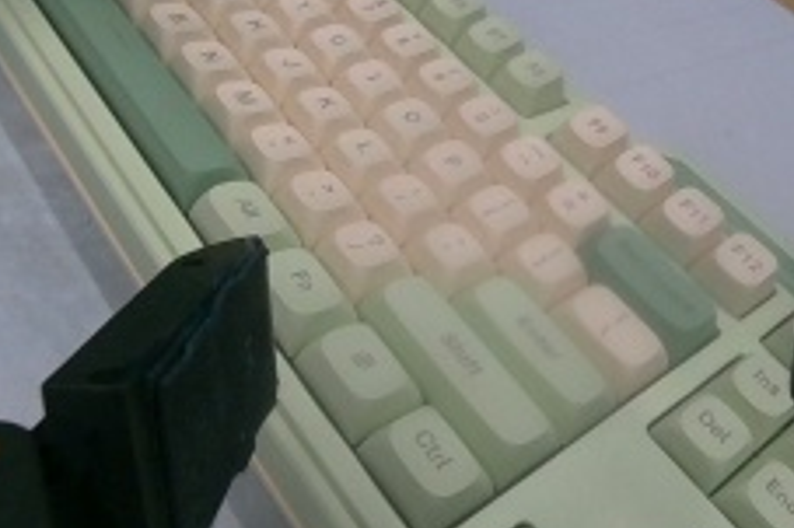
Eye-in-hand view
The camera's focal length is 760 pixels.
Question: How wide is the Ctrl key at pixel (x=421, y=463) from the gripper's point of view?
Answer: 0.016 m

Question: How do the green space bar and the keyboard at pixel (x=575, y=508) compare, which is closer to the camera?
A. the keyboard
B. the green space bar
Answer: A. the keyboard

